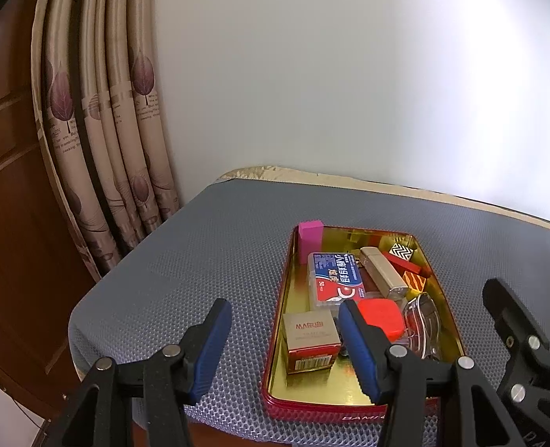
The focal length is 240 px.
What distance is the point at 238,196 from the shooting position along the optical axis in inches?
21.28

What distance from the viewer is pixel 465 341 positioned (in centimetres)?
19.6

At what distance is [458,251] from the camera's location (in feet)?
1.11

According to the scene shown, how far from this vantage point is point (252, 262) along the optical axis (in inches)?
13.70

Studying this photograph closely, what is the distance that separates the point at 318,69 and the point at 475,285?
1.827 feet

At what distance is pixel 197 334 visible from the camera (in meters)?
0.08

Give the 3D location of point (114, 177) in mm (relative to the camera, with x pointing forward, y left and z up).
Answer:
(579, 463, 138)

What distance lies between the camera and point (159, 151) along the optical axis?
0.70 metres

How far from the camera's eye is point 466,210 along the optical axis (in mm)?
458

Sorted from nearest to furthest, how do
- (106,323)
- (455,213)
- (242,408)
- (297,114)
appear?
(242,408)
(106,323)
(455,213)
(297,114)

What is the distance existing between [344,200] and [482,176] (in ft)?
1.41

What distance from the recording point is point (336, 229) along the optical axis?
327 millimetres

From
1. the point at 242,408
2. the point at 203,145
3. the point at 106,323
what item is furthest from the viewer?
the point at 203,145

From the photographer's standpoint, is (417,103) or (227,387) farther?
(417,103)

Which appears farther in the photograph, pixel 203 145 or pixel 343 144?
pixel 203 145

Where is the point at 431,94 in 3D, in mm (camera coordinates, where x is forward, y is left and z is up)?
(433, -370, 318)

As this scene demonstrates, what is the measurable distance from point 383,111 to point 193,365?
2.010 ft

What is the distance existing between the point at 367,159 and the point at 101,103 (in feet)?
2.44

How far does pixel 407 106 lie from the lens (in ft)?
1.55

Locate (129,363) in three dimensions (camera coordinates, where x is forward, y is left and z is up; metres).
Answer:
(0.067, 0.055, -0.051)

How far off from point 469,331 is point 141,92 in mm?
917

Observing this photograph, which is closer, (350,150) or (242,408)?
(242,408)

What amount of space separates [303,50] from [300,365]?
2.044 ft
